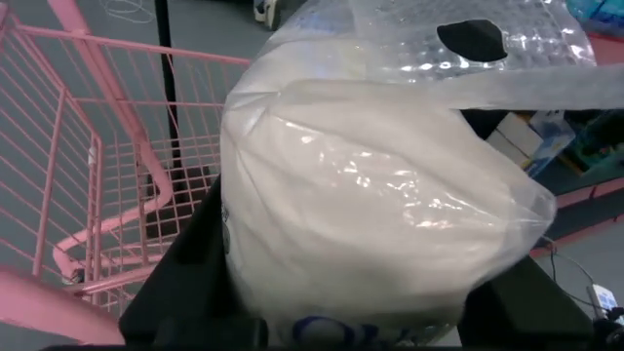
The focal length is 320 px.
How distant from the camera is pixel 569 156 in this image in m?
1.030

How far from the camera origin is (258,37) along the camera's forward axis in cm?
200.2

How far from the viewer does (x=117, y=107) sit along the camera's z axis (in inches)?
20.19

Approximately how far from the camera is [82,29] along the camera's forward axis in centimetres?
41.9

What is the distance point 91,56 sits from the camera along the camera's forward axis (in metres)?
0.443
